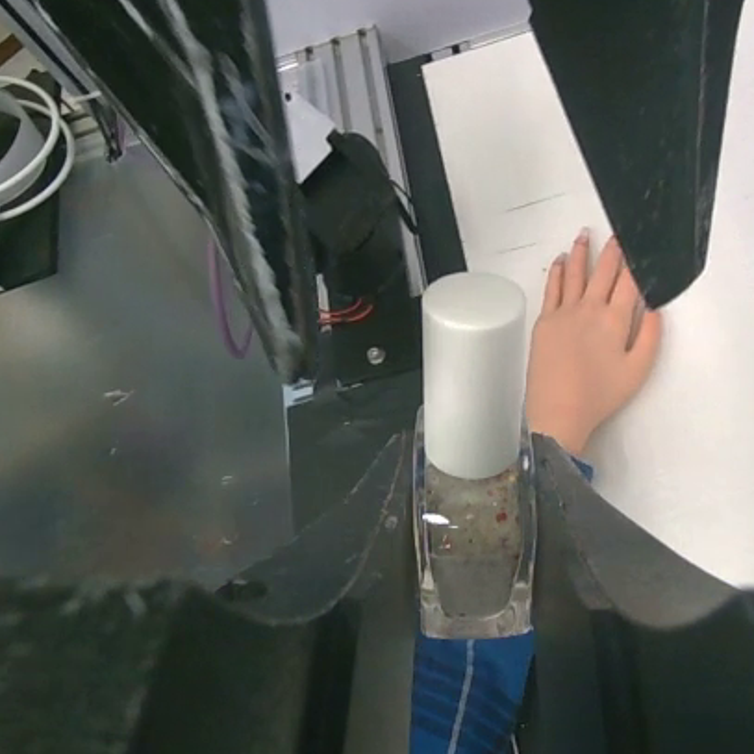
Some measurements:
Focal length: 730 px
* **the tall white cylindrical cap real-world length:** 3 cm
* **the tall white cylindrical cap depth:** 10 cm
